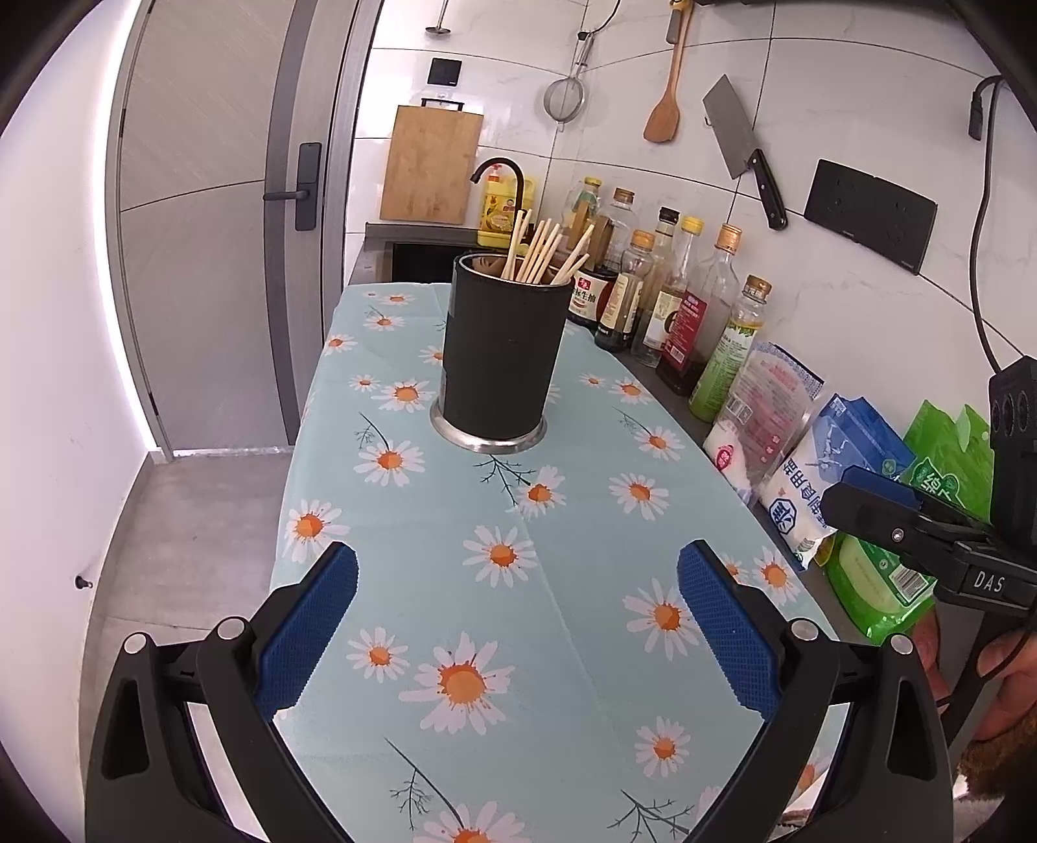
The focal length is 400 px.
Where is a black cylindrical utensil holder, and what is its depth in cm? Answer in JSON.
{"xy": [502, 340], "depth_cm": 31.7}
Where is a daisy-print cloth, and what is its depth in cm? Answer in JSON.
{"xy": [520, 677], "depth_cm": 21.3}
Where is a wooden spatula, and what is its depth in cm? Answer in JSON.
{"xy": [664, 118], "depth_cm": 53.8}
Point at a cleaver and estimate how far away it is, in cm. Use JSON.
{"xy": [725, 127], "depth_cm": 41.9}
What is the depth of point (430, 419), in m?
0.40
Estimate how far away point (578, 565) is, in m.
0.29
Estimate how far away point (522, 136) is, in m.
0.96
